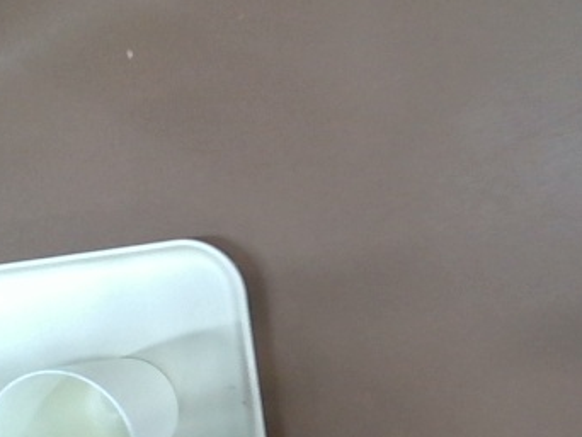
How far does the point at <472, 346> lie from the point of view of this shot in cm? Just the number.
33.8

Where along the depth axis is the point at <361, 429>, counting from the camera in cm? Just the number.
34.7

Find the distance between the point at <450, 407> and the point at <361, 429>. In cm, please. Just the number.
4.9

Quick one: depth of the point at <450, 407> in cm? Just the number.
33.9

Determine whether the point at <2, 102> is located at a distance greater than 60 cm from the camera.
no

